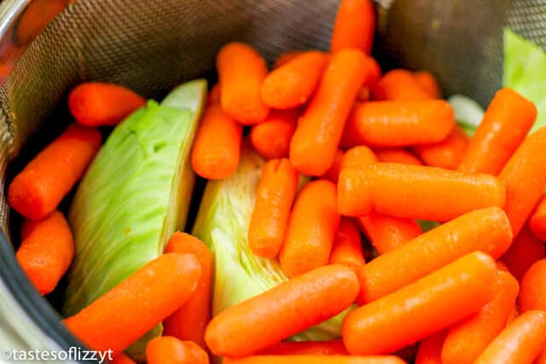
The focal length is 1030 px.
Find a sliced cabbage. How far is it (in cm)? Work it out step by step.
Location: (132, 195)
Endpoints: (73, 313), (188, 83)
Size in pixels = sqrt((188 - 73)^2 + (313 - 83)^2) = 257 px
Actual size ≈ 9.4 cm
Distance = focal length * actual size / size in pixels = 1030 * 9.4 / 257 = 37.7 cm
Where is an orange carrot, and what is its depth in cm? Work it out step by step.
Location: (415, 192)
Endpoints: (338, 188), (503, 193)
Size in pixels = sqrt((503 - 338)^2 + (193 - 188)^2) = 165 px
Actual size ≈ 5.6 cm
Distance = focal length * actual size / size in pixels = 1030 * 5.6 / 165 = 35.0 cm
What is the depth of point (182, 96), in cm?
41.6
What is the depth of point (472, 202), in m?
0.347
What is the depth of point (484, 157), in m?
0.375
